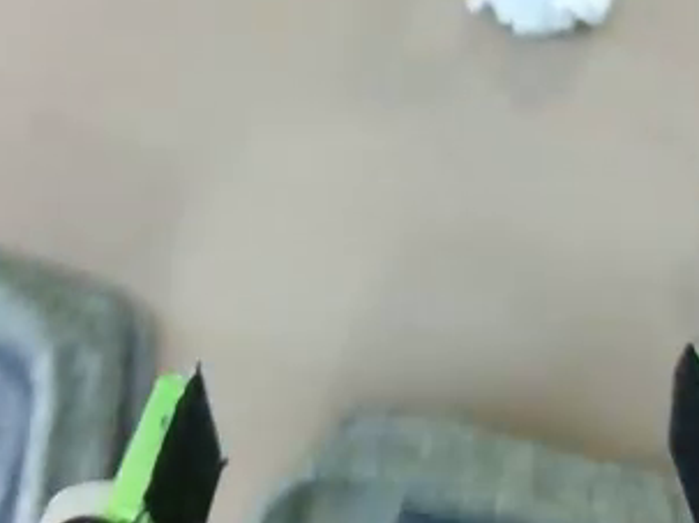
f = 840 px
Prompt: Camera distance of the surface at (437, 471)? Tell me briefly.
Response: The camera is 25.4 cm from the surface at (437, 471).

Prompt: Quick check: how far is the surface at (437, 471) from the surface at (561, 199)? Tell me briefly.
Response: I'd say 12.8 cm.

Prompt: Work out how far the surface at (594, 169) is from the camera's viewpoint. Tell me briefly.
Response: Somewhere near 32.4 cm.

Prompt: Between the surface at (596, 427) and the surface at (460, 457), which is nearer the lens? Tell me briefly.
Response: I'd say the surface at (460, 457).

